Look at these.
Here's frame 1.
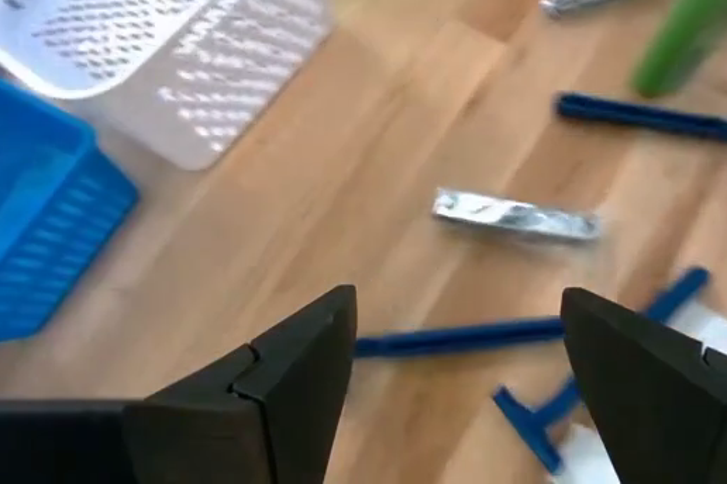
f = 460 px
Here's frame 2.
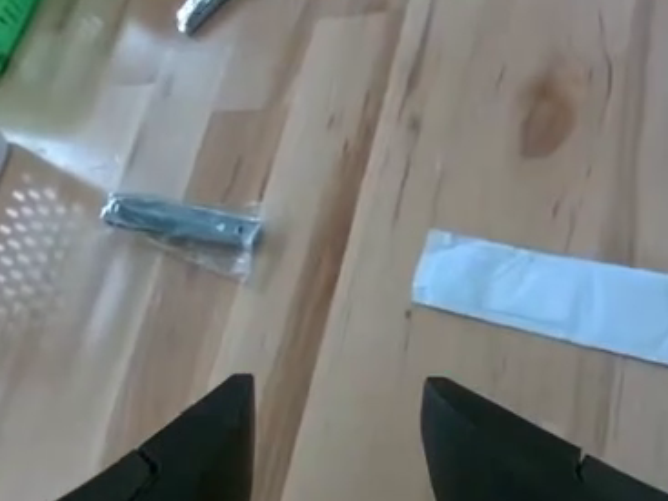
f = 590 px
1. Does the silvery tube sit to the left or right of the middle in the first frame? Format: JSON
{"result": "right"}
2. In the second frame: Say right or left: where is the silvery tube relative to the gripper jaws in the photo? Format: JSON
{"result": "left"}
